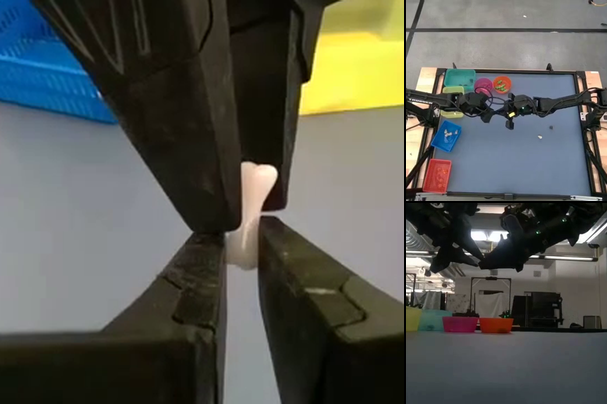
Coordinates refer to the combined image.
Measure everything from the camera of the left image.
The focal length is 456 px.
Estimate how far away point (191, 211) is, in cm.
10.1
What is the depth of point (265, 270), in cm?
9.2
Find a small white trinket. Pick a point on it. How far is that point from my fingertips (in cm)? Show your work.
Where the fingertips would meet: at (238, 244), depth ≈ 10.9 cm
Small white trinket: at (248, 203), depth ≈ 10.7 cm
Forward = object depth - fingertip depth = 10.7 - 10.9 = -0.2 cm
Right of the fingertips ≈ 0.2 cm
Down from the fingertips ≈ -1.0 cm
Straight-line distance = sqrt(forward^2 + right^2 + down^2) = sqrt((-0.2)^2 + 0.2^2 + (-1.0)^2) = 1.0 cm
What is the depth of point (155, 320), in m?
0.061
